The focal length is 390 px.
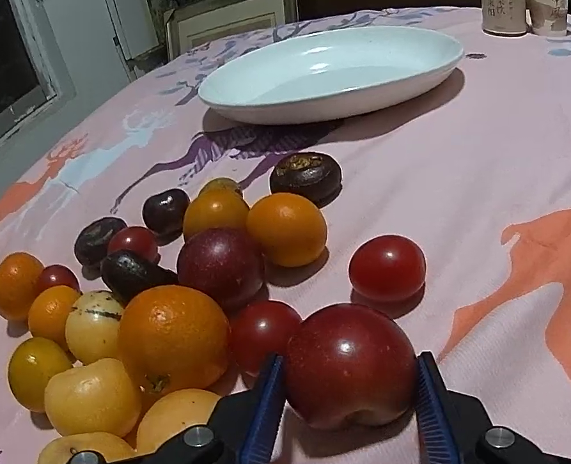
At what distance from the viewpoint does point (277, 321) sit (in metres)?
0.140

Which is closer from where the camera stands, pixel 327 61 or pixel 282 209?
pixel 282 209

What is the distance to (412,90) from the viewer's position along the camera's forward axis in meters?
0.271

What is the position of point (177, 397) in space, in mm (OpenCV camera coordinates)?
(-38, 54, 121)

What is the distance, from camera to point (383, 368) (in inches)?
4.10

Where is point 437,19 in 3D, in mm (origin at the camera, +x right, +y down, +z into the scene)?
(226, -348, 533)

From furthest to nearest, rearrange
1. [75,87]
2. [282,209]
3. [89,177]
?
[75,87]
[89,177]
[282,209]

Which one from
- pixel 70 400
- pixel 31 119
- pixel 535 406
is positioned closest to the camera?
pixel 535 406

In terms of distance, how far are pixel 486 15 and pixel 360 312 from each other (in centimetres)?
52.9

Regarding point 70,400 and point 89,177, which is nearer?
point 70,400

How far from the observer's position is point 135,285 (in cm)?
16.9

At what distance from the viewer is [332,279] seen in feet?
0.583

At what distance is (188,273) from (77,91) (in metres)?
1.544

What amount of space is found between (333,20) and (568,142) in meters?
0.572

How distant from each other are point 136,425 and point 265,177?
18.0 cm

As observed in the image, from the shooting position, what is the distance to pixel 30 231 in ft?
1.073

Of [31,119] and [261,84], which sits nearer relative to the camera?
[261,84]

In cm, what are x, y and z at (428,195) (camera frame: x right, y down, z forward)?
(7.6, -2.0, 20.3)

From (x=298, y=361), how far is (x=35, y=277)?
0.665 ft

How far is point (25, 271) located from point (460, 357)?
253mm

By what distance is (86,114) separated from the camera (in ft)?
4.604

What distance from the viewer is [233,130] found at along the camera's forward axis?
1.142ft

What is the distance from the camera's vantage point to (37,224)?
335 mm
